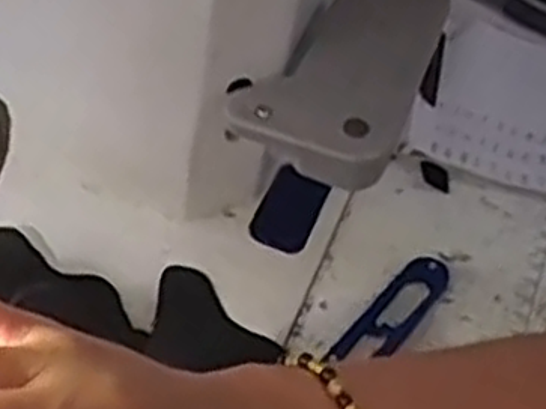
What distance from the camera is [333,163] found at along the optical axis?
404 mm

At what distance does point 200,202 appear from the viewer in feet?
1.586

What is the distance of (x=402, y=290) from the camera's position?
468 mm

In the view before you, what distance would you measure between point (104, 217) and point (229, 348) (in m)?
0.092

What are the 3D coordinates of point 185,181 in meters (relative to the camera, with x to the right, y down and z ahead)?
(-0.040, -0.011, 0.467)

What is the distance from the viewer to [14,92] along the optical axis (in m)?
0.453

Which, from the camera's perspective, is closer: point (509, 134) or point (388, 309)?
point (388, 309)

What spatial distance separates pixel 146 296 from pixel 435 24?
0.185 metres

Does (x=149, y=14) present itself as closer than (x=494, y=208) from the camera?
Yes

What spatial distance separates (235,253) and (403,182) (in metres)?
0.096

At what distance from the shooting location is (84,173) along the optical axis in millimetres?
484

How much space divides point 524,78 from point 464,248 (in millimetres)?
109

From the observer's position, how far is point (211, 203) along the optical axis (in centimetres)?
48.7

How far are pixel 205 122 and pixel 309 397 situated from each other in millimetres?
172

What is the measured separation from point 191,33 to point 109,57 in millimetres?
43

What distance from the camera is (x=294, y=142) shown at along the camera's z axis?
403 millimetres

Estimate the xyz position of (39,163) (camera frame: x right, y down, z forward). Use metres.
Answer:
(-0.113, -0.020, 0.490)

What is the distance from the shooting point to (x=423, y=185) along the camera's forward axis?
0.508 metres

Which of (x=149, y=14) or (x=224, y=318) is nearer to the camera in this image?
(x=149, y=14)

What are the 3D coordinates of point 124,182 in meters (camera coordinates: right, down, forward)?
(-0.070, -0.010, 0.478)

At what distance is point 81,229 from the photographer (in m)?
0.480

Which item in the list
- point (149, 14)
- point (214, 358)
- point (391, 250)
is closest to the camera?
point (149, 14)

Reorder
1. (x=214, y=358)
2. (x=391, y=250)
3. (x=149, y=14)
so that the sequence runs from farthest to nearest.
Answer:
(x=391, y=250) → (x=214, y=358) → (x=149, y=14)
